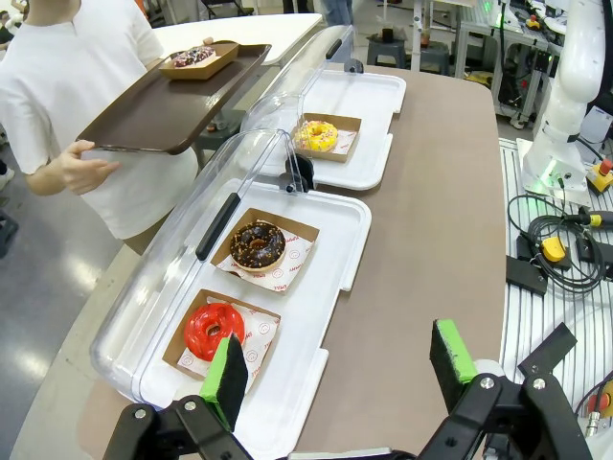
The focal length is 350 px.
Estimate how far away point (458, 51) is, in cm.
183.0
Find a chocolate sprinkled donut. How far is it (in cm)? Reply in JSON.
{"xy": [259, 244], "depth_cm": 56.9}
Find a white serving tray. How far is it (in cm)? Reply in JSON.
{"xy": [280, 398], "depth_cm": 43.8}
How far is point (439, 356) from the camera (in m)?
0.12
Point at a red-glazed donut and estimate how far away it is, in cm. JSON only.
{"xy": [214, 321], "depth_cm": 48.7}
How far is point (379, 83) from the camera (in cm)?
88.7
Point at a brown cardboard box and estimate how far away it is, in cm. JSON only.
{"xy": [175, 349], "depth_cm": 47.8}
